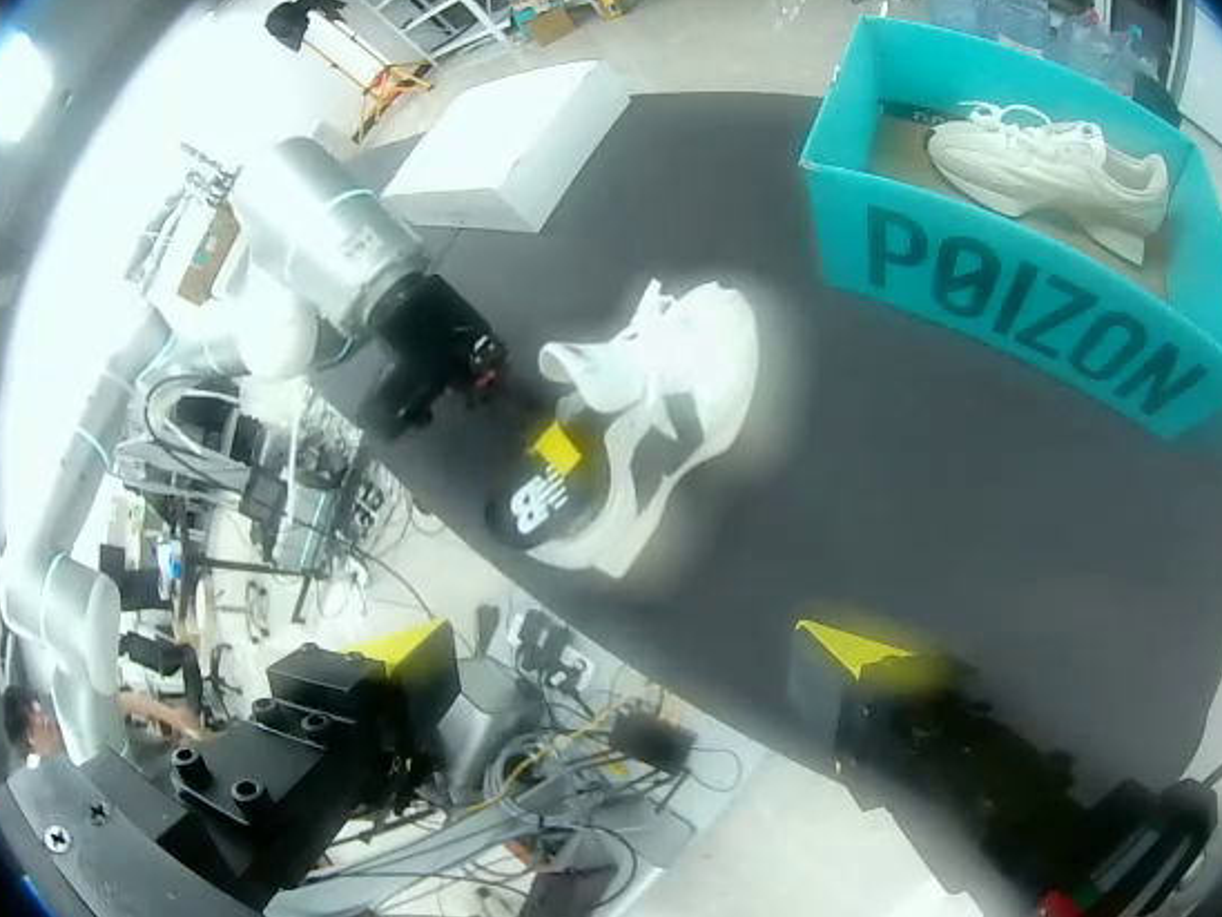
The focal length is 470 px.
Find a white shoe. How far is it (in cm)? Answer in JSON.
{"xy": [667, 387], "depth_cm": 36.7}
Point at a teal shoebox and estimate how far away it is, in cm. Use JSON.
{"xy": [1013, 302], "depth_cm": 25.4}
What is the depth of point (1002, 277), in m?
0.241
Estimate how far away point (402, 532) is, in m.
1.695
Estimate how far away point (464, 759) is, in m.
0.967
